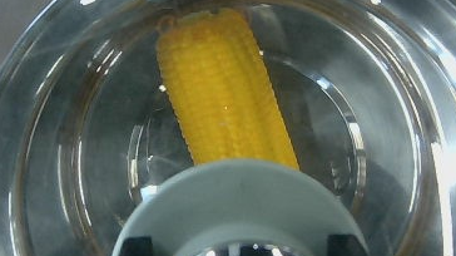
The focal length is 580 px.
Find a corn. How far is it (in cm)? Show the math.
Pixel: (213, 70)
Opposite edges: (175, 115), (269, 83)
Apparent size = sqrt((269 - 175)**2 + (115 - 83)**2) = 99 px
Real size ~ 4.8 cm
Distance from the camera = focal length * real size / apparent size = 580 * 4.8 / 99 = 28.1 cm
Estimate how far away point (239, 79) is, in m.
0.273
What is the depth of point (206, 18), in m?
0.272
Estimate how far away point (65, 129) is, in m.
0.270
